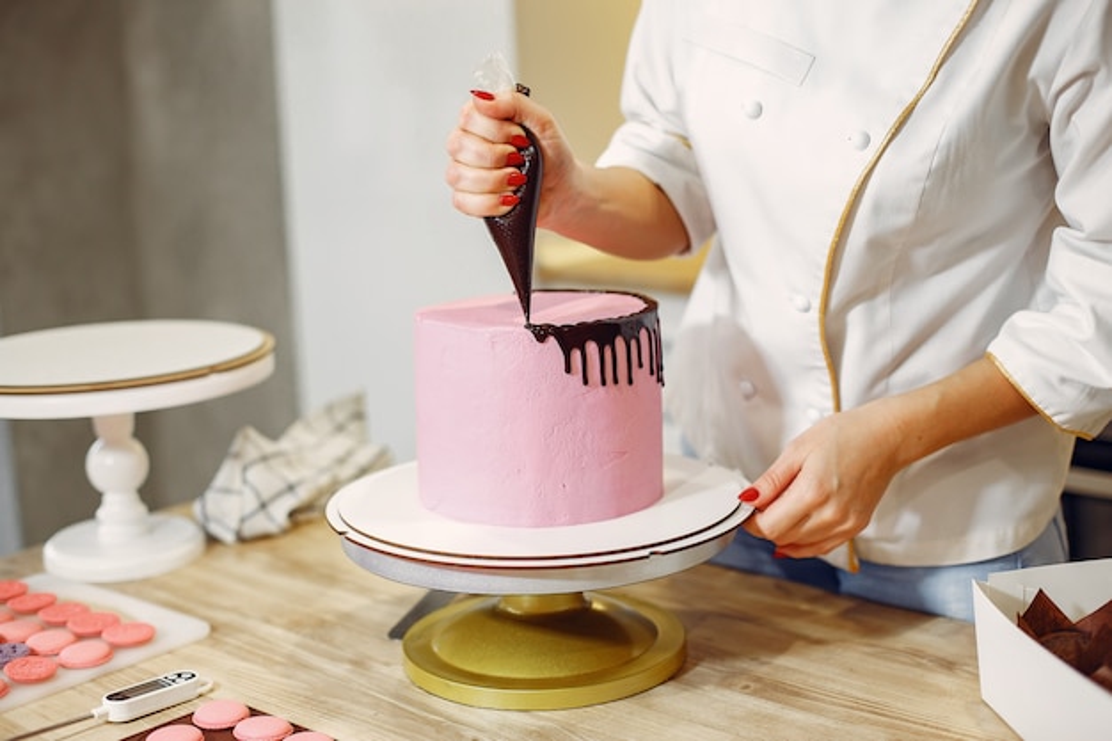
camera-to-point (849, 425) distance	5.0 feet
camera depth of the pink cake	4.8 feet
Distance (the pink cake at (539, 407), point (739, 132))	1.1 feet
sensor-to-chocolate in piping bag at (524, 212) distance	5.0 feet
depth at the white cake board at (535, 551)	4.7 feet
